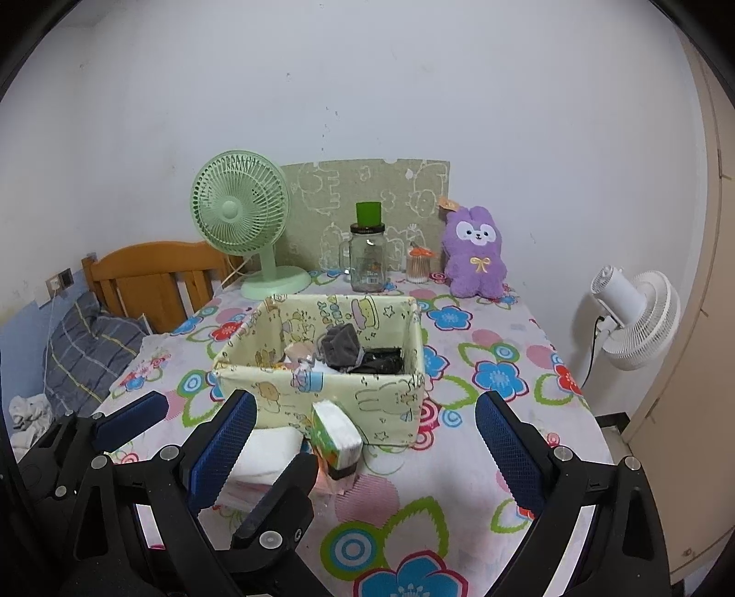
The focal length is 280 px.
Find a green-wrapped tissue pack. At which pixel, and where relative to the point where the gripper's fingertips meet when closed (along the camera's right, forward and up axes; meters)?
[335, 436], offset (-0.023, 0.065, -0.053)

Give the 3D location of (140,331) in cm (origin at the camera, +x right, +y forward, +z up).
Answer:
(-82.9, 80.1, -6.3)

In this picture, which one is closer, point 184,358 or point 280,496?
point 280,496

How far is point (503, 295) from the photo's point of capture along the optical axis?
22.72 inches

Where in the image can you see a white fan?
(639, 317)

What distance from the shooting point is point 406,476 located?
23.7 cm

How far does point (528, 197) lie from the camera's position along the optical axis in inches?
22.87

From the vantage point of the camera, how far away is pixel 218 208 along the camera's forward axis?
1.493ft

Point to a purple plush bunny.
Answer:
(478,253)

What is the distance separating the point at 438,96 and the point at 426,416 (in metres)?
0.662

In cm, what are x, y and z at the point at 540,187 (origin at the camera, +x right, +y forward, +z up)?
(44.3, 56.0, 32.1)

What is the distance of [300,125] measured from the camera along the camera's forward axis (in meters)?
0.570

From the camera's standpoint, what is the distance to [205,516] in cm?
18.4

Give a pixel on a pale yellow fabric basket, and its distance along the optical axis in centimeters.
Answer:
(368,395), 22.8 centimeters

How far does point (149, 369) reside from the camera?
1.223 ft

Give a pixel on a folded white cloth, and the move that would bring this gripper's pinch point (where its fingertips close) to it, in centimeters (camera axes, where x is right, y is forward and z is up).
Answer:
(266,450), offset (-9.2, 9.7, -8.8)

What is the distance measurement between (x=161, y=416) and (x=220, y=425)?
0.092 meters

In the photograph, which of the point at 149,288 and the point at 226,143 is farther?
the point at 149,288

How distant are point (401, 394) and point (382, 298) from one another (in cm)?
15.4

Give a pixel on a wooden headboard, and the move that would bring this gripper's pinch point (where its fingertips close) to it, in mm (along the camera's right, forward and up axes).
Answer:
(155, 276), offset (-741, 665, 173)

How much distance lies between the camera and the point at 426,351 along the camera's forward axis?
0.412m

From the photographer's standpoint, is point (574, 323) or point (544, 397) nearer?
point (544, 397)

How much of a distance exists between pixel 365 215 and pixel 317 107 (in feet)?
1.068
